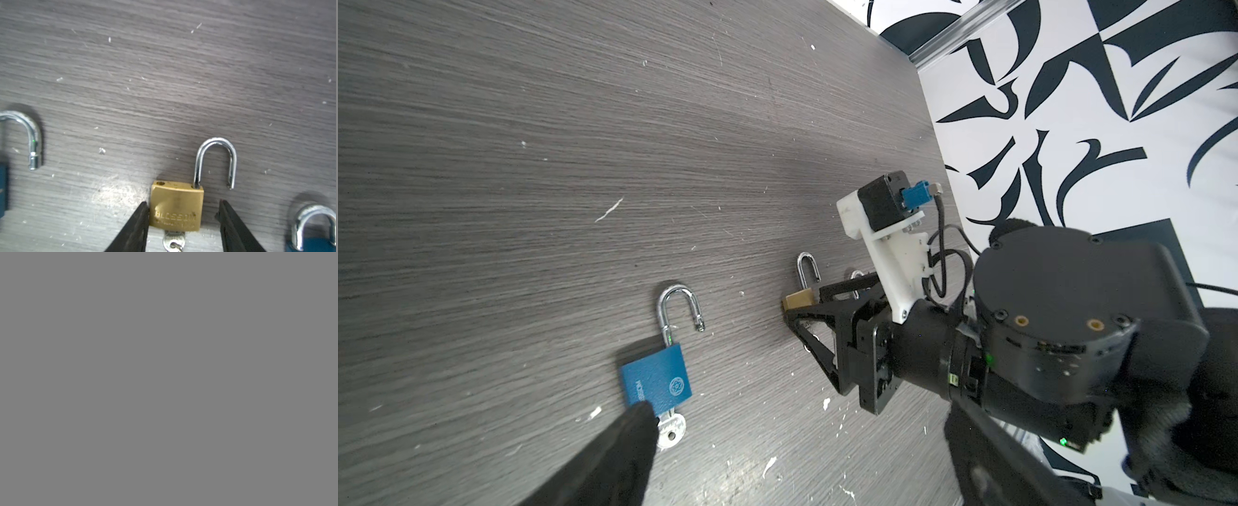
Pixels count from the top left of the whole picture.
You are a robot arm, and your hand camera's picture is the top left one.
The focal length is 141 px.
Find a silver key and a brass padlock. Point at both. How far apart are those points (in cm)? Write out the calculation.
Silver key: at (173, 238), depth: about 9.7 cm
Brass padlock: at (176, 207), depth: about 9.1 cm
Difference across the image: about 2.4 cm
Depth difference = 9.7 - 9.1 = 0.6 cm
Straight-line distance = sqrt(difference across the image^2 + depth difference^2) = sqrt(2.4^2 + 0.6^2) = 2.5 cm
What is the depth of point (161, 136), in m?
0.10
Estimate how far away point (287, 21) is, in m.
0.10
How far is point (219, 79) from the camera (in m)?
0.10
